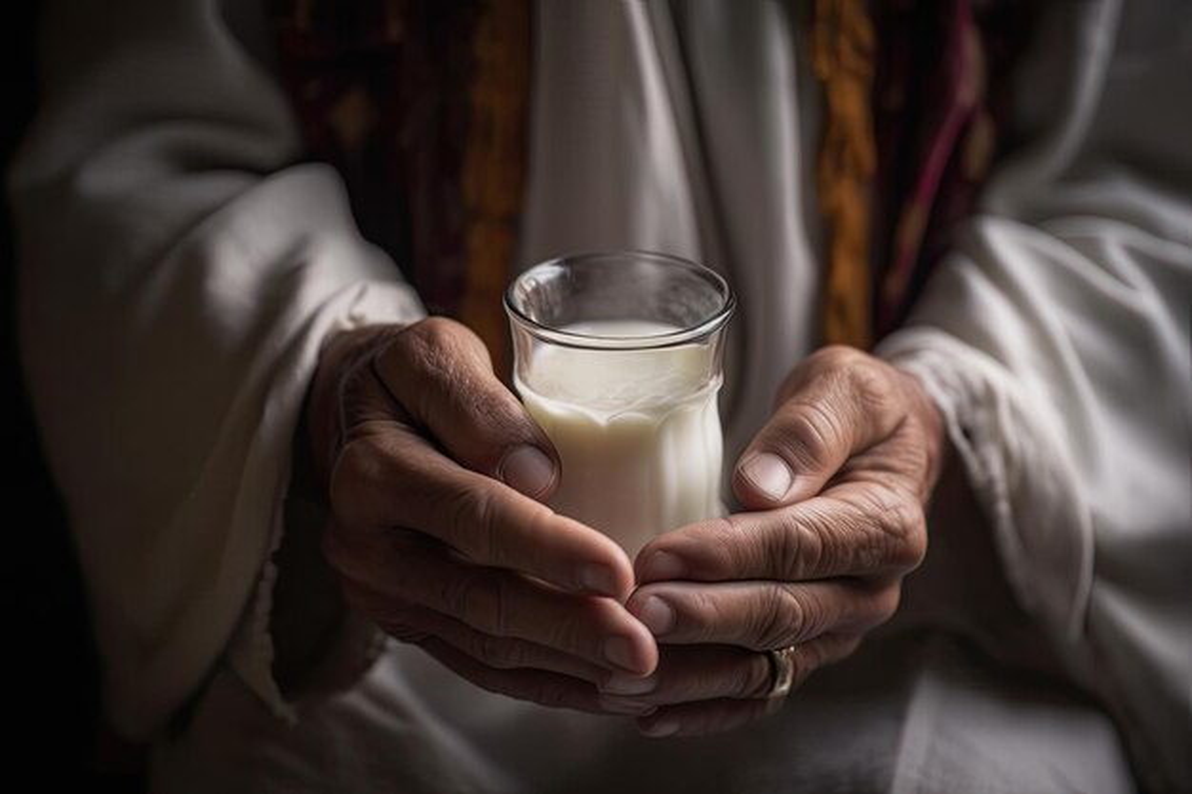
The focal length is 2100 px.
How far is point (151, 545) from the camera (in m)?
0.707
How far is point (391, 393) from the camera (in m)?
0.641
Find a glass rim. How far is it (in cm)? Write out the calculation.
Position in the image: (631, 339)
Opposite edges: (505, 305), (735, 303)
Size in the image = √((735 - 505)² + (305 - 303)²) = 230 px
True size ≈ 6.4 cm
Depth = focal length · true size / size in the image = 2100 · 6.4 / 230 = 58.4 cm
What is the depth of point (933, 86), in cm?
75.1
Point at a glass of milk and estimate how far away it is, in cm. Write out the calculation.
Position in the image: (627, 385)
Opposite edges: (600, 252), (654, 534)
Size in the image = √((654 - 600)² + (534 - 252)²) = 287 px
True size ≈ 8.3 cm
Depth = focal length · true size / size in the image = 2100 · 8.3 / 287 = 60.7 cm
